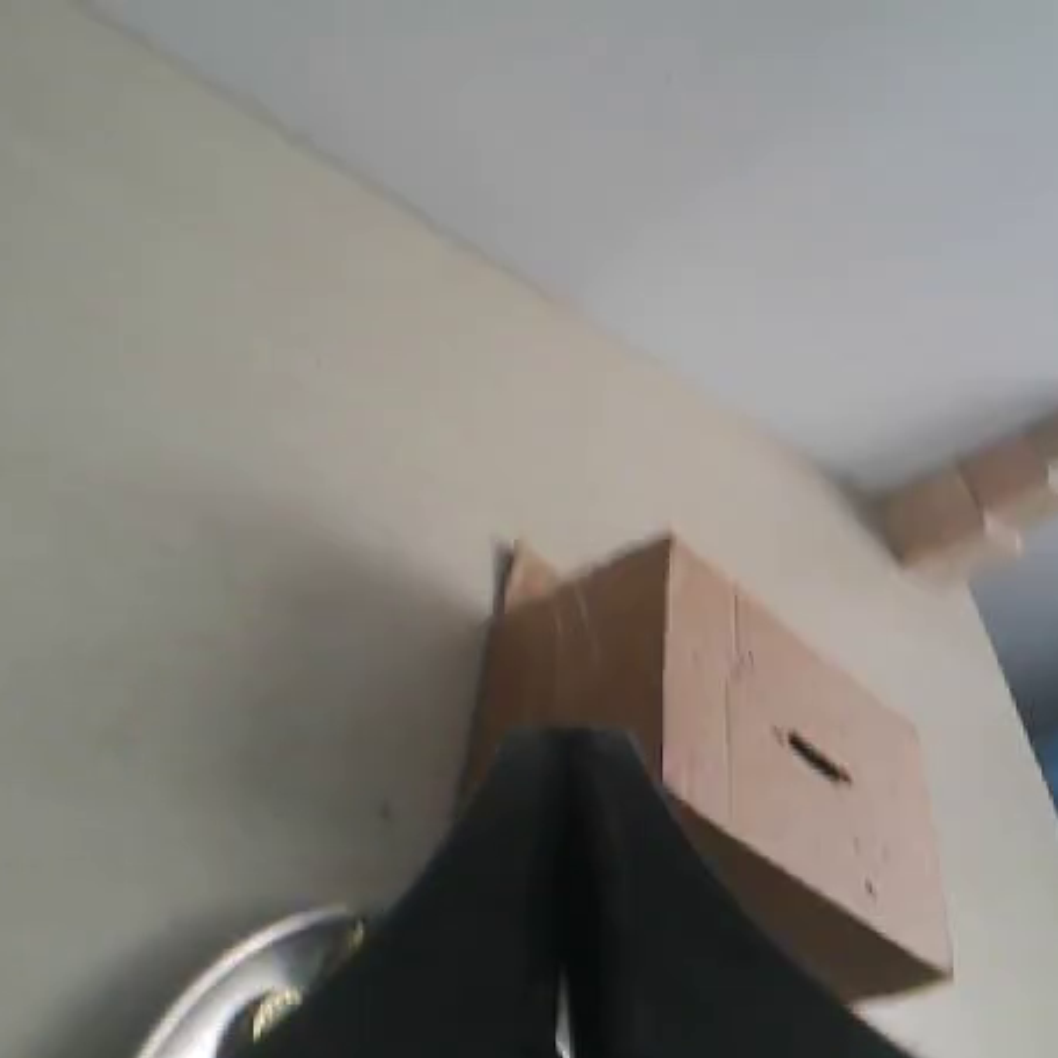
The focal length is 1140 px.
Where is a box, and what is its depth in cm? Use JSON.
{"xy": [794, 777], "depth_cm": 46.4}
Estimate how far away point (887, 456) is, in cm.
95.4
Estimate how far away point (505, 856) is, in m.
0.09
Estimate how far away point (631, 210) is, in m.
0.69
